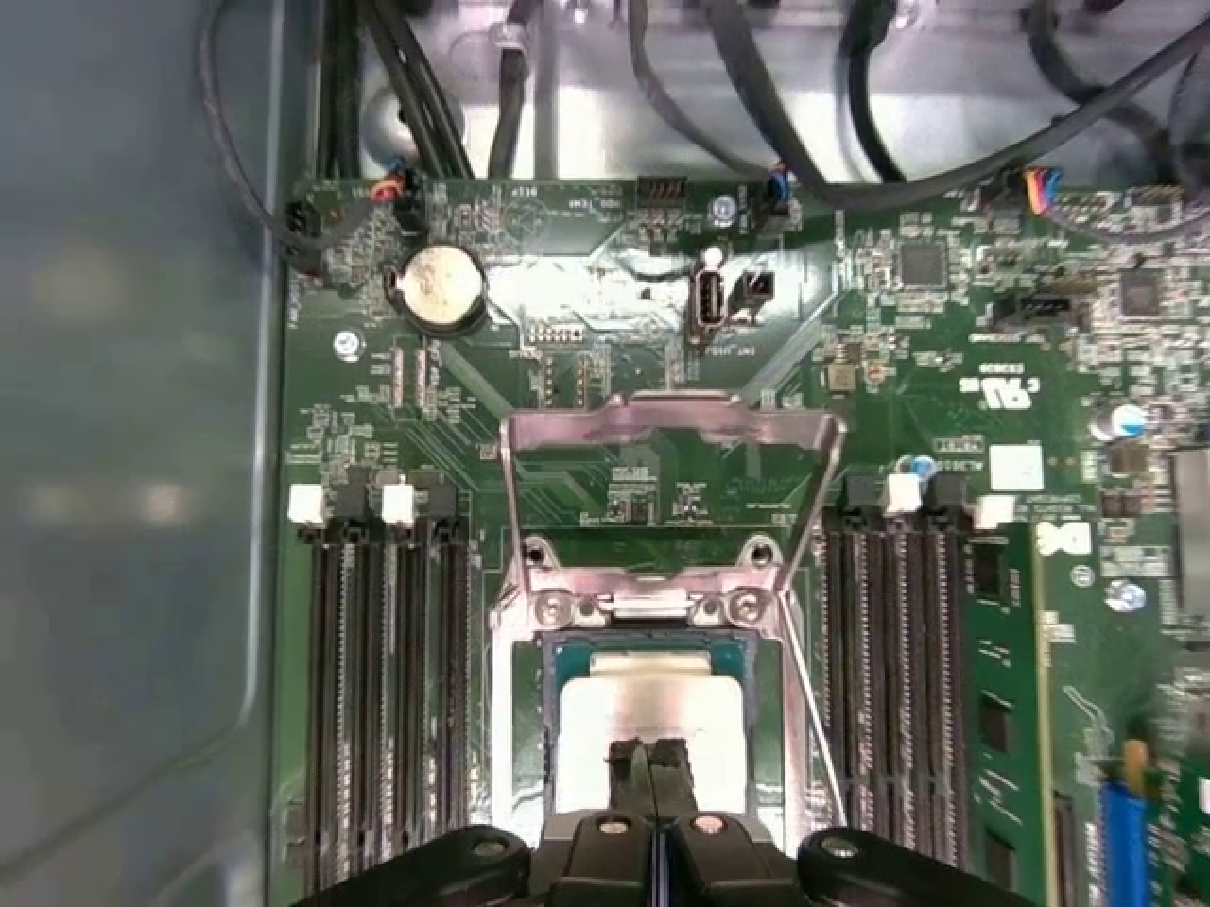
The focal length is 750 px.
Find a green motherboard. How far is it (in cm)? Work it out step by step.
Position in the image: (1002, 367)
Endpoints: (283, 540), (1185, 543)
Span in the image = √((1185 − 283)² + (543 − 540)²) = 902 px
Physical span ≈ 22.6 cm
Depth = focal length × physical span / span in the image = 750 × 22.6 / 902 = 18.8 cm
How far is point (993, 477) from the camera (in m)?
0.19
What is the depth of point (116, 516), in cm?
12.4
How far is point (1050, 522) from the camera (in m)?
0.19
